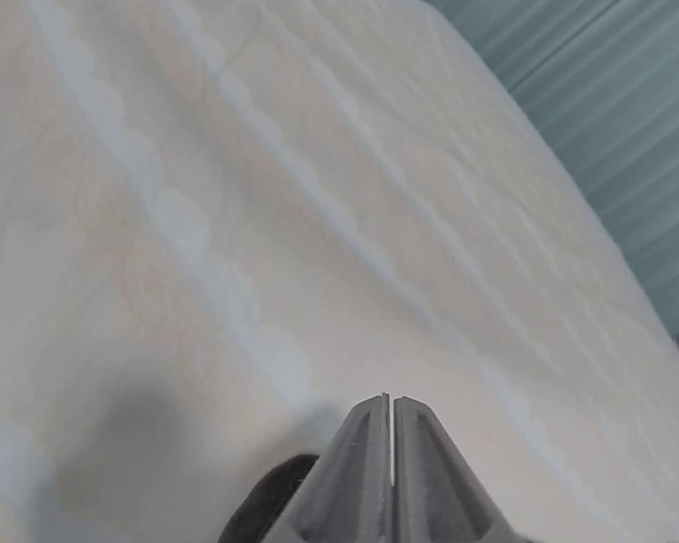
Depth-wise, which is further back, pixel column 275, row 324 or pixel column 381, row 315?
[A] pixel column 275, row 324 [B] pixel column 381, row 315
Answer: B
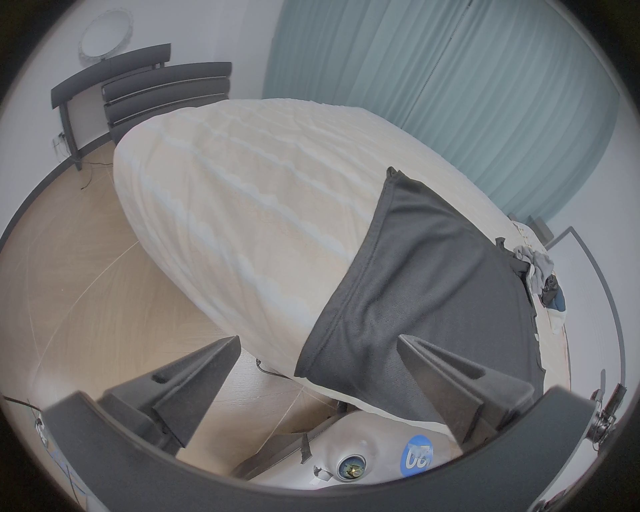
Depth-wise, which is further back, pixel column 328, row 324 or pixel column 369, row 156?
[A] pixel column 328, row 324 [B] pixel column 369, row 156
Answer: B
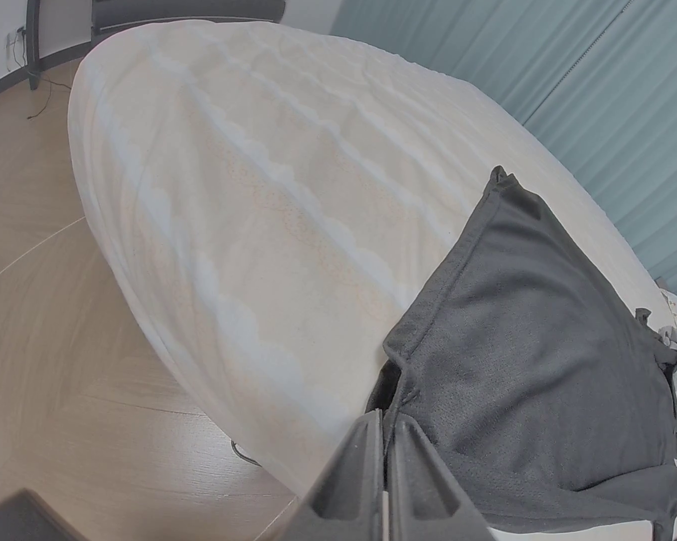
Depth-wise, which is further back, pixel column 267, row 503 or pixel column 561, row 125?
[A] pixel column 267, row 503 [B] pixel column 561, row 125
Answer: B
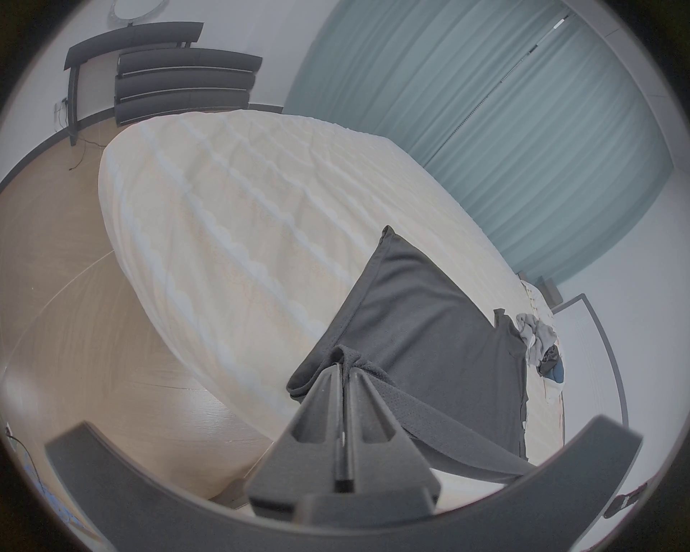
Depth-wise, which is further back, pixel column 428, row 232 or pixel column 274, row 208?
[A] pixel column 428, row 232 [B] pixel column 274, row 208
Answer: A
